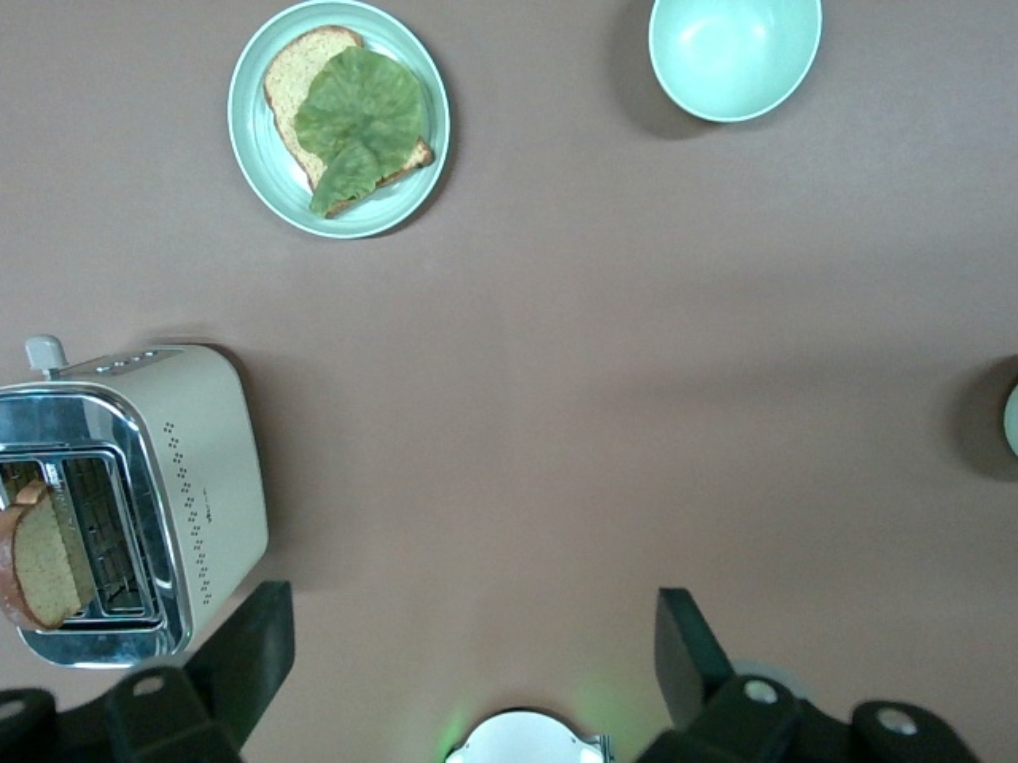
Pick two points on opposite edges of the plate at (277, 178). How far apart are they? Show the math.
Actual size ≈ 19.9 cm
Opposite edges: (228, 119), (449, 119)
Size in the image = 449 - 228 = 221 px
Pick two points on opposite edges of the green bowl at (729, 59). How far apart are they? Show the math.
Actual size ≈ 12.6 cm
Opposite edges: (651, 61), (812, 61)
Size in the image = 812 - 651 = 161 px
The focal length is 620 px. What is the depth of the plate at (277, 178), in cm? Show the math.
Depth = focal length * actual size / size in the image = 620 * 19.9 / 221 = 55.8 cm
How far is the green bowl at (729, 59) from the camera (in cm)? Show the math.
Depth = focal length * actual size / size in the image = 620 * 12.6 / 161 = 48.5 cm
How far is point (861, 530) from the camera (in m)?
0.646
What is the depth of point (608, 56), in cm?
54.1
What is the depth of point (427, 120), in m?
0.544
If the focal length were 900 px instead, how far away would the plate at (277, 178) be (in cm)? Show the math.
Depth = focal length * actual size / size in the image = 900 * 19.9 / 221 = 81.0 cm
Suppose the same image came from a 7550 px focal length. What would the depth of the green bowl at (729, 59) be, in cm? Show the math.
Depth = focal length * actual size / size in the image = 7550 * 12.6 / 161 = 590.9 cm
